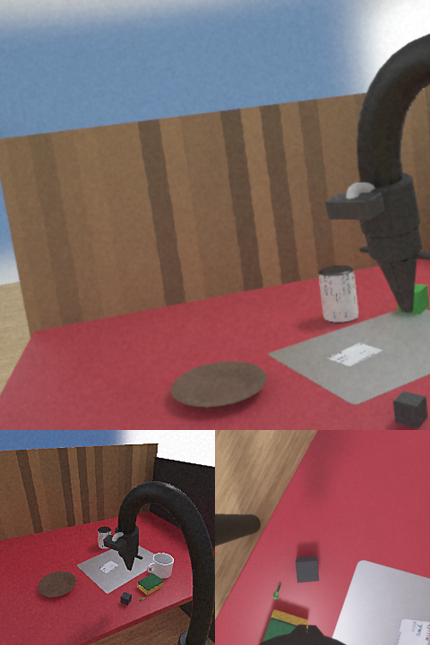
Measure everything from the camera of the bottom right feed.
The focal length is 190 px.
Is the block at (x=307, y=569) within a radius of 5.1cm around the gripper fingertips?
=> No.
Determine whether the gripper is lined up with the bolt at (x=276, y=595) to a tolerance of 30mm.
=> No.
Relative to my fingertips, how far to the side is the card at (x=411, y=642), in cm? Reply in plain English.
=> In the left-right direction, the card at (x=411, y=642) is displaced from the claw by 17.7cm right.
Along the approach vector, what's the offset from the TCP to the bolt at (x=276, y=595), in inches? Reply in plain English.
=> The approach-axis offset between the TCP and the bolt at (x=276, y=595) is 5.7in.
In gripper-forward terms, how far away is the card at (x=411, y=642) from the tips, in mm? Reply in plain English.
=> The gripper's remaining advance to be level with the card at (x=411, y=642) is 173mm.
